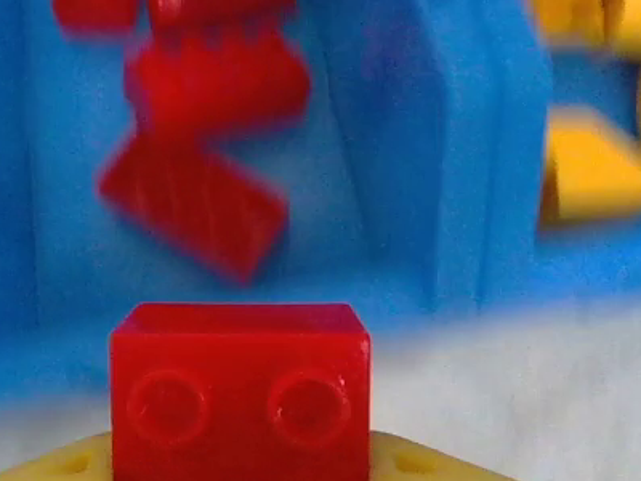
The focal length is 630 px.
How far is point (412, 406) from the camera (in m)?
0.214
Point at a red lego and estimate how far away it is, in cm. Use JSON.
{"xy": [241, 456], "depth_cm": 7.2}
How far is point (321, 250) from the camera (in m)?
0.234
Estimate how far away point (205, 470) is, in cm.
7.2
